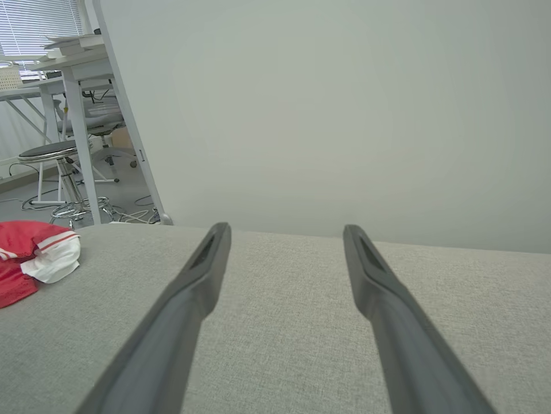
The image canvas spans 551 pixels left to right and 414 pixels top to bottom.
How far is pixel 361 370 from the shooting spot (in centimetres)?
23.3

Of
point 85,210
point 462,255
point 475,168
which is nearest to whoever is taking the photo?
point 462,255

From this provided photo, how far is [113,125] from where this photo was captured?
245.5 centimetres

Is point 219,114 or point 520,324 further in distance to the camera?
point 219,114

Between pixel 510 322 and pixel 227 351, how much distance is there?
27.1 cm

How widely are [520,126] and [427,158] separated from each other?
0.148 metres

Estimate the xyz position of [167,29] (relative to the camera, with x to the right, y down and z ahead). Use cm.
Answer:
(-24.3, -40.2, 62.4)

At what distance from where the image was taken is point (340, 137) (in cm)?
57.8

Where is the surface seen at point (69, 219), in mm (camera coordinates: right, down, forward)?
(-1119, 71, 1508)

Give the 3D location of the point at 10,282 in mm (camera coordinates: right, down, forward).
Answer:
(-369, 104, 378)

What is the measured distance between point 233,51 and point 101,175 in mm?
2172

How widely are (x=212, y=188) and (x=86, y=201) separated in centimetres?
122.1

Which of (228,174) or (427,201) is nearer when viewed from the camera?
(427,201)

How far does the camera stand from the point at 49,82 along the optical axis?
1.503 metres

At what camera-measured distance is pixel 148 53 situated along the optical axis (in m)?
0.672

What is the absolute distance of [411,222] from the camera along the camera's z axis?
0.595 meters

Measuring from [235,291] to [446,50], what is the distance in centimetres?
49.6

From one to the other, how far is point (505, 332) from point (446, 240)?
0.364 m

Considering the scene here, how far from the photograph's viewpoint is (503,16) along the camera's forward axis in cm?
39.7

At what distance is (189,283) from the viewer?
81mm

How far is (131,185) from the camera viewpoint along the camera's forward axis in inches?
86.78

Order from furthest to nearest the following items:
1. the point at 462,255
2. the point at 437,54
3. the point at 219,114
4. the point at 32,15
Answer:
the point at 32,15, the point at 219,114, the point at 437,54, the point at 462,255

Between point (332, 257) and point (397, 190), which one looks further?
point (397, 190)
